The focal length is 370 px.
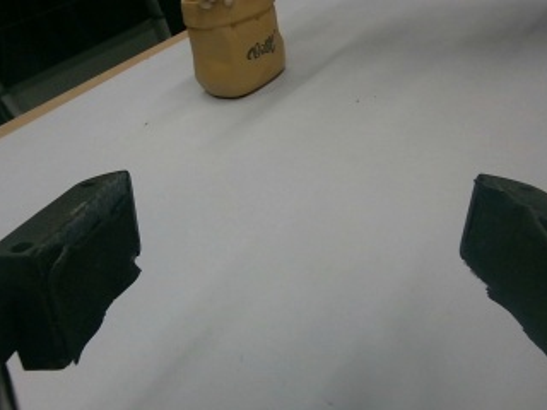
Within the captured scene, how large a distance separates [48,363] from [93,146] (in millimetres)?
278

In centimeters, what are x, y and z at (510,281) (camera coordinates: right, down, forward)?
(5.1, 1.6, 7.9)

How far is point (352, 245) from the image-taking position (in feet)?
0.592

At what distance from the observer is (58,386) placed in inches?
6.11

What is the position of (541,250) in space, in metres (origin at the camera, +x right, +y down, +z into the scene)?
(0.051, 0.009, 0.071)

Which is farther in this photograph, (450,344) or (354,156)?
(354,156)

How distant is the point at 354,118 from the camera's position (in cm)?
26.3

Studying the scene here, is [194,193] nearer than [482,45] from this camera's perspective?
Yes

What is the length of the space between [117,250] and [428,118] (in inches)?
8.70

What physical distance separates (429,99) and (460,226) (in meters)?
0.123

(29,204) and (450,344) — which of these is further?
(29,204)

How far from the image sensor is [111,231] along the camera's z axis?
0.085m

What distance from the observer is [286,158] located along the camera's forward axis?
24.4cm

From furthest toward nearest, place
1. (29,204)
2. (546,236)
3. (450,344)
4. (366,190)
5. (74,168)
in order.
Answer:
(74,168), (29,204), (366,190), (450,344), (546,236)

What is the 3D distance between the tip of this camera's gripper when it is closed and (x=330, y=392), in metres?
0.070

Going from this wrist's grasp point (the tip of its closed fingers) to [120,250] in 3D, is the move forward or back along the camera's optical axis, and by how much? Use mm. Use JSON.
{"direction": "back", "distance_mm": 23}

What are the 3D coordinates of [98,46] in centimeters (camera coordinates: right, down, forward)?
(-76.5, -69.1, 161.1)

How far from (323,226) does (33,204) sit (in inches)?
8.30

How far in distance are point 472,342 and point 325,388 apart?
0.186ft

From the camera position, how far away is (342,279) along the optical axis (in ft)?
0.549

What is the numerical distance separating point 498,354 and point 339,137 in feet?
0.520

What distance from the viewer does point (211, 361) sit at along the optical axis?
0.151 meters

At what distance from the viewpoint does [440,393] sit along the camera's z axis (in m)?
0.125

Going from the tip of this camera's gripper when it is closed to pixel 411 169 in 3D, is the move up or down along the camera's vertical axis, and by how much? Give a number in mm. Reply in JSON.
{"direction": "up", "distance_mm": 22}

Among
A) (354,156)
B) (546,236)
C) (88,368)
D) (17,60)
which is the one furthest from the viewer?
(17,60)

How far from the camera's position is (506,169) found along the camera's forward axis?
0.197 m

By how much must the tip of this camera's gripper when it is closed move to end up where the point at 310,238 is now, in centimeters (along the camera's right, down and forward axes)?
(0.9, 1.5, 7.7)
